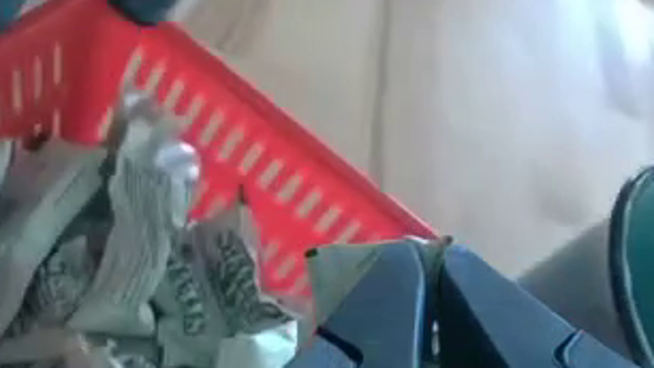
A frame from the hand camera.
Say the depth of point [426, 75].
31.5 cm
Say the depth of point [499, 152].
31.0 cm
Say the depth of point [225, 16].
27.9 cm
Say the depth of point [603, 9].
42.9 cm
Say the depth of point [441, 120].
30.4 cm
Say the depth of point [148, 60].
19.1 cm
What is the direct line distance between point [599, 180] and point [426, 75]?
10.2 cm
Tell me the distance from the viewpoint to point [599, 180].
33.4 cm
